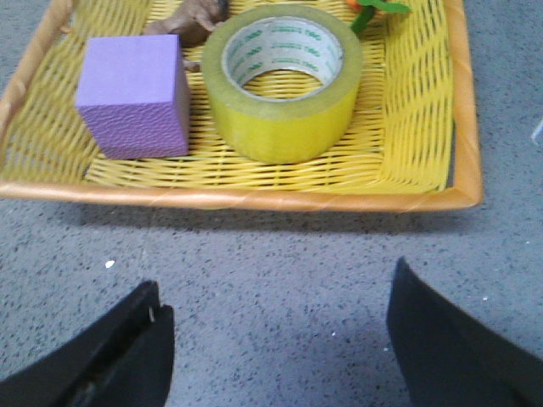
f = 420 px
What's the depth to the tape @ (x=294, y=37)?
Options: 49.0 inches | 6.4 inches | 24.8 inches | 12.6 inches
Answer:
12.6 inches
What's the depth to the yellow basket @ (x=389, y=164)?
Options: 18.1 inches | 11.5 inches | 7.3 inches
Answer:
11.5 inches
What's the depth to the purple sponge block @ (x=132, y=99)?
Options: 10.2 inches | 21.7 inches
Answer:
10.2 inches
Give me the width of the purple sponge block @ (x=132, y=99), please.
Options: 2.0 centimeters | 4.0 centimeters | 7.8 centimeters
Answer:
7.8 centimeters
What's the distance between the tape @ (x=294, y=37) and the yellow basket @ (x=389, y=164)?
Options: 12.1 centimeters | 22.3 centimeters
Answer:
12.1 centimeters
